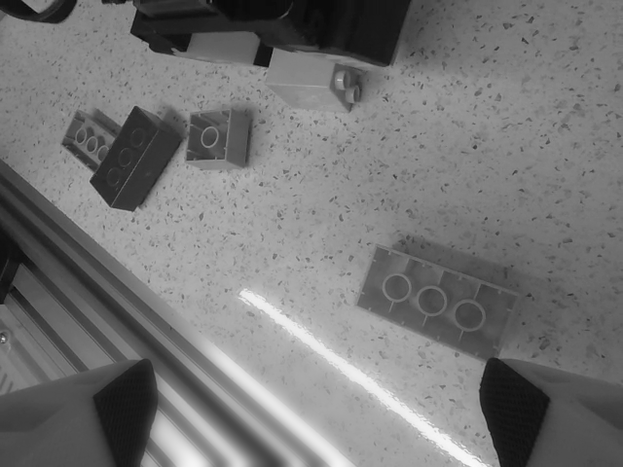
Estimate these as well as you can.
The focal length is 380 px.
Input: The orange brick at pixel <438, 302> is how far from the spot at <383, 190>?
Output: 7 centimeters
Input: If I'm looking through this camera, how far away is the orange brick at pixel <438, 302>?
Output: 16 centimeters
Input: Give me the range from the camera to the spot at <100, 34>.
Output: 31 centimeters
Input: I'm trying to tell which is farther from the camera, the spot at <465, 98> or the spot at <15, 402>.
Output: the spot at <465, 98>
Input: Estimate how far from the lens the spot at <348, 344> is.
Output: 20 centimeters
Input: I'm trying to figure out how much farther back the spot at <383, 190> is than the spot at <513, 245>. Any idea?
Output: 3 centimeters
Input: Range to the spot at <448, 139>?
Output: 19 centimeters
